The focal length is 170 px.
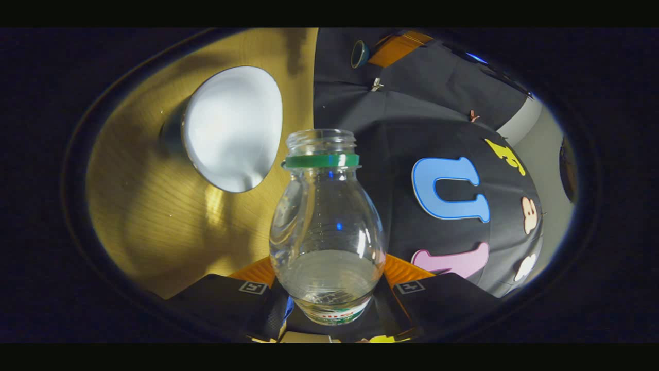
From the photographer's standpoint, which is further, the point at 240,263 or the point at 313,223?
the point at 240,263

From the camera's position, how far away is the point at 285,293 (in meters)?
0.075

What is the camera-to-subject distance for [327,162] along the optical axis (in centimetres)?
7.0

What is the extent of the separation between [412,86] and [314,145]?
515mm

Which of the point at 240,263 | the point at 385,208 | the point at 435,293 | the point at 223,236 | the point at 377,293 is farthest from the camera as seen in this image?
the point at 385,208

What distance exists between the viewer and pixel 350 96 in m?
0.416

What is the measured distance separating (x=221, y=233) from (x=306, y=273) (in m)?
0.073

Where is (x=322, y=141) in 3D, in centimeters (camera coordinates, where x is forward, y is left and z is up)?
(7.2, 0.4, 2.5)

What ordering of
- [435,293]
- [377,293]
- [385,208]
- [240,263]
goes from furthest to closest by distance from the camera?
1. [385,208]
2. [240,263]
3. [377,293]
4. [435,293]

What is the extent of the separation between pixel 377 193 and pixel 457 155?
37.4cm

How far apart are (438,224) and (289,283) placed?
493 millimetres

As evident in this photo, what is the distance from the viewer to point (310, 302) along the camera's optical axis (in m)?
0.072

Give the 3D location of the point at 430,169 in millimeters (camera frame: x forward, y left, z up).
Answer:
(486, -342, 79)

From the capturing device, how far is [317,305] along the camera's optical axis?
2.82 inches

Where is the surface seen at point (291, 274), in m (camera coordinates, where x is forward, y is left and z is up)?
(0.071, 0.020, -0.049)

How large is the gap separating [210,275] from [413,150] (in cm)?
61.9

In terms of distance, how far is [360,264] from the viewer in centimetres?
7.1

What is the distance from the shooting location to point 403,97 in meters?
0.395

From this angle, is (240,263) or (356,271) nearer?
(356,271)

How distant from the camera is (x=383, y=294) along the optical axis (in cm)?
7.0

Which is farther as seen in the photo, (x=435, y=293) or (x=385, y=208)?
(x=385, y=208)

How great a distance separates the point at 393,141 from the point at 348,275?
0.564 m

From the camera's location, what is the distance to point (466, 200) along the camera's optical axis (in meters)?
0.421
